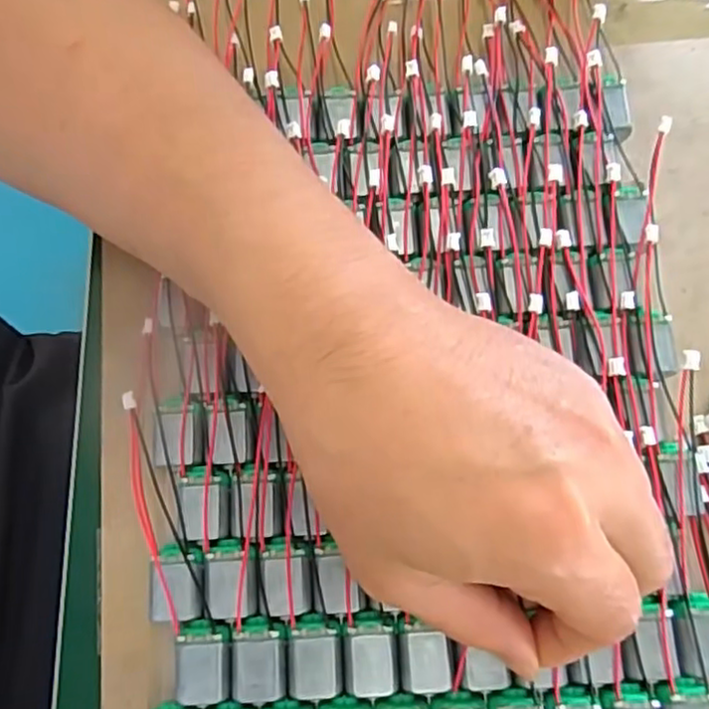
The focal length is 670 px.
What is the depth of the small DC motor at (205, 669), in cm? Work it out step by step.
Edges: (202, 619), (202, 708)
Actual span ≈ 3.2 cm
Apparent span = 708 - 619 = 89 px
Depth = focal length × actual span / apparent span = 670 × 3.2 / 89 = 24.1 cm
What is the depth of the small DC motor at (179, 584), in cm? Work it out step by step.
Edges: (175, 545), (175, 624)
Actual span ≈ 2.9 cm
Apparent span = 624 - 545 = 79 px
Depth = focal length × actual span / apparent span = 670 × 2.9 / 79 = 24.6 cm
